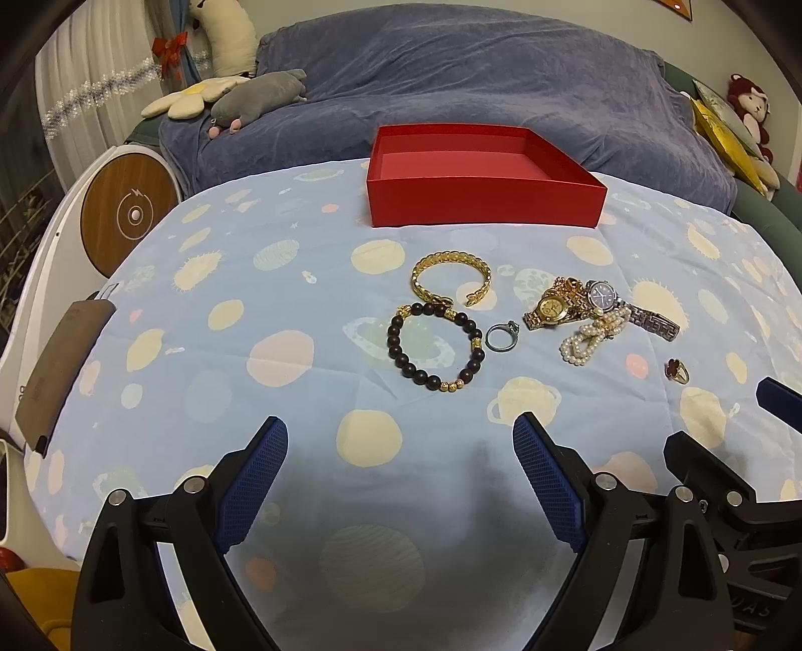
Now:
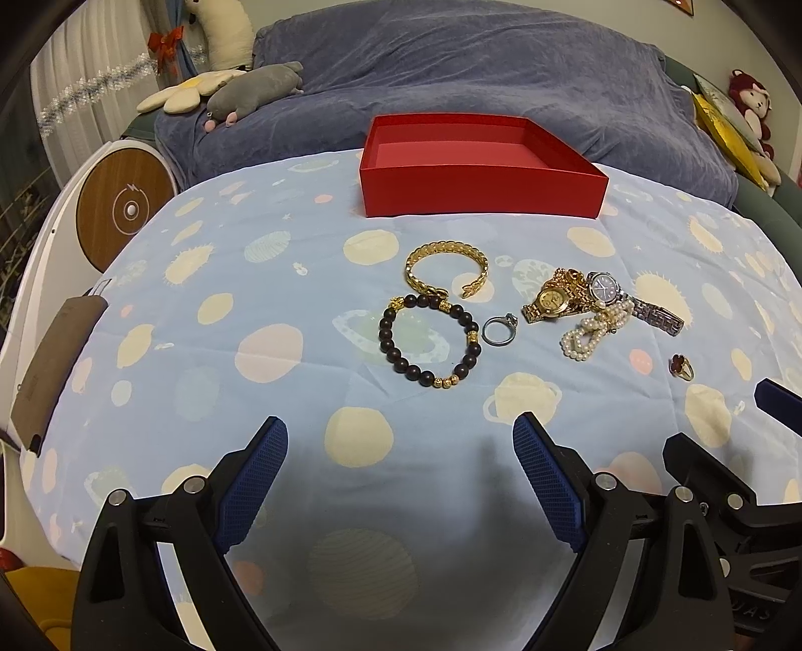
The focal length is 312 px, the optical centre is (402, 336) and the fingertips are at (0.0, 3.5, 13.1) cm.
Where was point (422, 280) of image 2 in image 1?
[428, 289]
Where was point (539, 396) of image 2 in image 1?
[539, 399]
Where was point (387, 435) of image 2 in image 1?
[396, 437]
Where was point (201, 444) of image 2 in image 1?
[212, 446]
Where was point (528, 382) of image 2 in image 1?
[528, 385]
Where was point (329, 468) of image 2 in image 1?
[340, 468]
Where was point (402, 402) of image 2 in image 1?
[410, 405]
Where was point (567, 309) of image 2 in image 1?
[567, 316]
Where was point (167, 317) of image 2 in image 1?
[177, 322]
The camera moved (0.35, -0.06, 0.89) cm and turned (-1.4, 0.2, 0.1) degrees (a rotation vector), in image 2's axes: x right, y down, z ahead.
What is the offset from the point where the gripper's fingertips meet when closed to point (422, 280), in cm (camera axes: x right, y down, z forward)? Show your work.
Match in image 1: (428, 289)
Lens distortion: small
Corrected for the turn = (428, 289) rotated by (1.4, -0.2, -0.1) degrees = (427, 281)
Parallax in x = 427 − 422 = 5 px, too small to triangulate
Depth ≈ 21.5 cm
Right of the camera = (x − centre x) × depth / focal length = (422 − 402) × 21.5 / 312 = 1.4 cm
Down from the camera = (y − centre y) × depth / focal length = (280 − 336) × 21.5 / 312 = -3.9 cm
From the fingertips = (right, down, depth) − fingertips = (1.4, -3.9, 21.5) − (0.0, 3.5, 13.1) = (1.4, -7.4, 8.4) cm
Is that point where the fingertips would close? no
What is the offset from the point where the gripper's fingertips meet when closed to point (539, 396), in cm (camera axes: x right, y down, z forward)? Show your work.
Match in image 1: (539, 399)
Lens distortion: small
Corrected for the turn = (539, 399) rotated by (1.4, -0.2, -0.1) degrees = (537, 391)
Parallax in y = 391 − 396 = -5 px, too small to triangulate
Depth ≈ 15.4 cm
Right of the camera ≈ 7.3 cm
Down from the camera ≈ 3.2 cm
From the fingertips = (right, down, depth) − fingertips = (7.3, 3.2, 15.4) − (0.0, 3.5, 13.1) = (7.3, -0.3, 2.3) cm
Is that point where the fingertips would close? no
